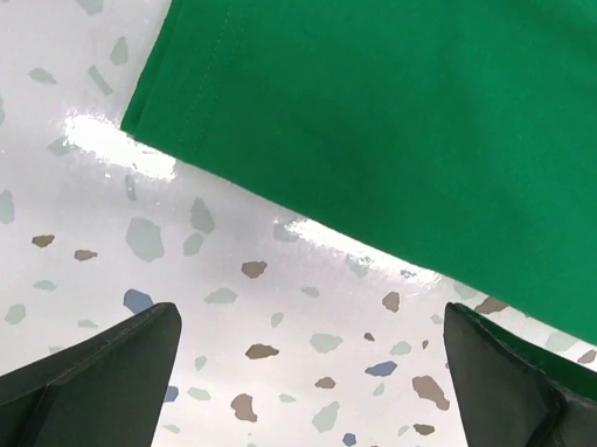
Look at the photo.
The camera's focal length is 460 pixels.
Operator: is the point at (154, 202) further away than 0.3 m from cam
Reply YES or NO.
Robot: NO.
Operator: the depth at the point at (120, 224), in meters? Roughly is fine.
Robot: 0.19
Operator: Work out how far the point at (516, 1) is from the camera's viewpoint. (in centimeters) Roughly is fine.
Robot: 17
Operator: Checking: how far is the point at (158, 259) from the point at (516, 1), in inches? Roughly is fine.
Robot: 7
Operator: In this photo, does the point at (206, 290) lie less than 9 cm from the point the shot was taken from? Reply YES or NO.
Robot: NO.
